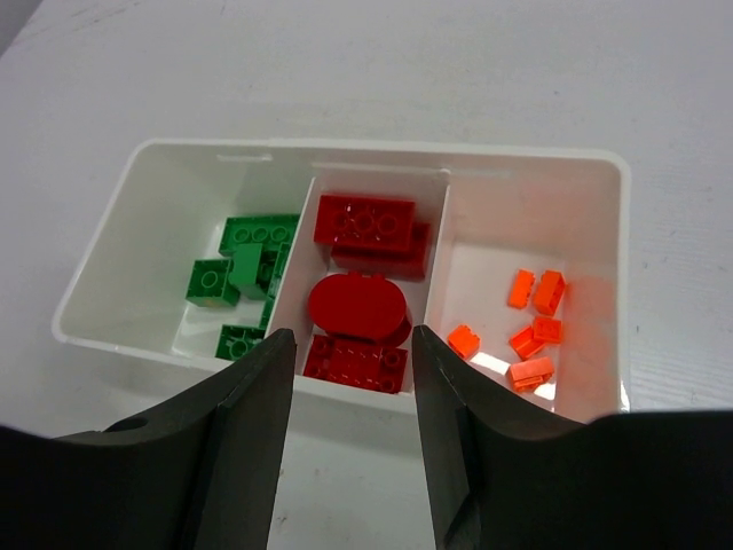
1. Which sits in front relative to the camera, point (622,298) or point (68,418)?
point (622,298)
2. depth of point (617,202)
approximately 0.215 m
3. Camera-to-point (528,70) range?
approximately 0.371 m
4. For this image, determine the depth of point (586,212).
approximately 0.251 m
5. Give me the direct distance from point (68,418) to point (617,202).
approximately 0.392 m
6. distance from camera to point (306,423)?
approximately 0.296 m
